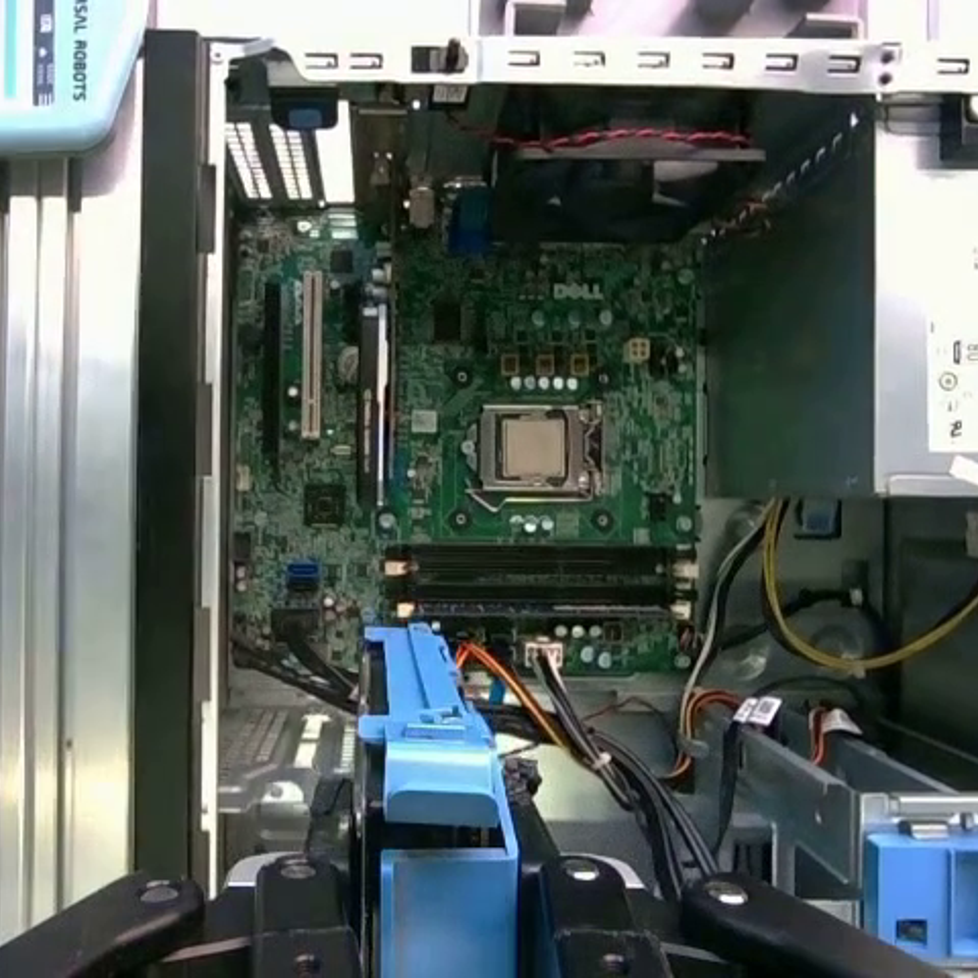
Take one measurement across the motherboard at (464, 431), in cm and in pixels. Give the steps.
Physical span ≈ 20.2 cm
Edge pixels: (453, 636), (474, 250)
Span in the image = √((474 − 453)² + (636 − 250)²) = 387 px
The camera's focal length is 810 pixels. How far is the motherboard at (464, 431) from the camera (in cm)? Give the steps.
Depth = focal length × physical span ÷ span in the image = 810 × 20.2 ÷ 387 = 42.3 cm
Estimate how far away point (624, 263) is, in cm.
42.7
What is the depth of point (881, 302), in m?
0.285
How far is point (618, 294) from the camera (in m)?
0.426
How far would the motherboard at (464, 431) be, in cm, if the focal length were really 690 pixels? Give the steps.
Depth = focal length × physical span ÷ span in the image = 690 × 20.2 ÷ 387 = 36.0 cm
